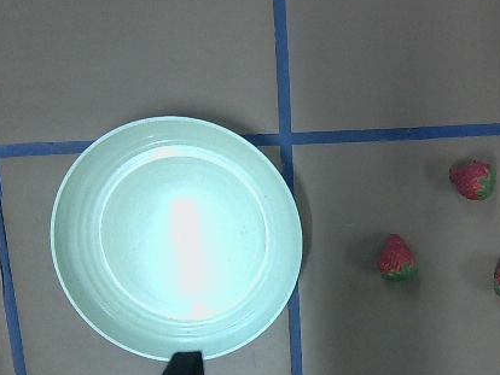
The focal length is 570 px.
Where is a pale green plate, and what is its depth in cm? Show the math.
Position in the image: (175, 226)
Edges: (51, 238), (301, 238)
Span in the image = 301 - 51 = 250 px
True span ≈ 19.4 cm
Distance from the camera = focal length × true span / span in the image = 570 × 19.4 / 250 = 44.2 cm
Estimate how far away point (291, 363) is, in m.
0.492
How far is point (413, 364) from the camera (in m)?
0.496
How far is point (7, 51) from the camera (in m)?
0.434
